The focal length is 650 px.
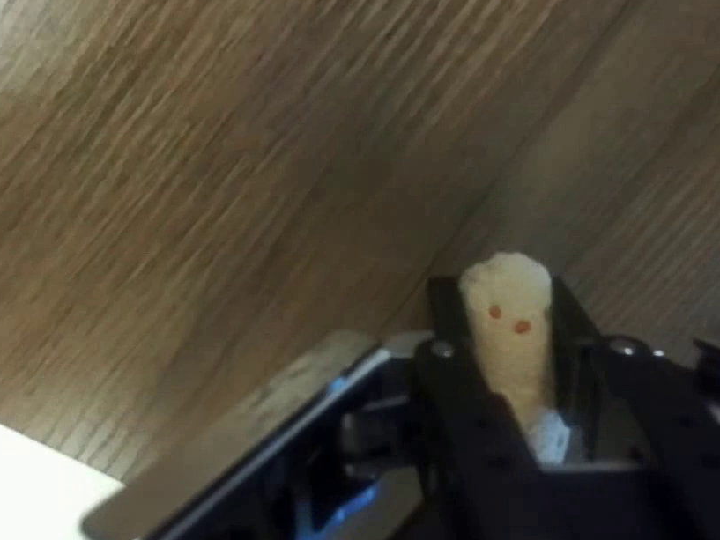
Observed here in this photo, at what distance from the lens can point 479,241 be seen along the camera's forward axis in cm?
16.1

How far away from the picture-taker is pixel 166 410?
16.4cm

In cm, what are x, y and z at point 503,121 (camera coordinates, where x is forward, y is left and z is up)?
(15.2, -3.4, 3.6)

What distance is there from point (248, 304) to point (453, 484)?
0.084m

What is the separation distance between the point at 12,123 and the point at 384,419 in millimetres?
98

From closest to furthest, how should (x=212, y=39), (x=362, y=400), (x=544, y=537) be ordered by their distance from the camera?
(x=544, y=537)
(x=362, y=400)
(x=212, y=39)

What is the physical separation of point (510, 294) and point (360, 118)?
53mm

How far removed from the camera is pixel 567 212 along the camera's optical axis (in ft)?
0.533

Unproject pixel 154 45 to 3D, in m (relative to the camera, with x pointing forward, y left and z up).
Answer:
(0.137, 0.043, 0.047)

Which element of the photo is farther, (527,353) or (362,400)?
(527,353)

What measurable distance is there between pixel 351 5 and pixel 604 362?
3.58 inches

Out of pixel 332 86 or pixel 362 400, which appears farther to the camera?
pixel 332 86

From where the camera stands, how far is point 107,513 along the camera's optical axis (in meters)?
0.088

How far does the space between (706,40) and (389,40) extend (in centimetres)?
8.0

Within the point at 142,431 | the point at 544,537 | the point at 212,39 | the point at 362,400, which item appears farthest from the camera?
the point at 142,431

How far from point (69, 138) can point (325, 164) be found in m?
0.055

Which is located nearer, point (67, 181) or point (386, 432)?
point (386, 432)

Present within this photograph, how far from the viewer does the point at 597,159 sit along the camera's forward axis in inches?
6.27

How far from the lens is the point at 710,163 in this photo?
0.539ft

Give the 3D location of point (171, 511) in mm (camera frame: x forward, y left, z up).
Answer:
(86, 24, -31)

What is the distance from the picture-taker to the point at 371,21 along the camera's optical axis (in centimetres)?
14.2

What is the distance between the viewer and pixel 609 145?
6.24 inches

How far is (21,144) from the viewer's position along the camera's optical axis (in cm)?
14.0
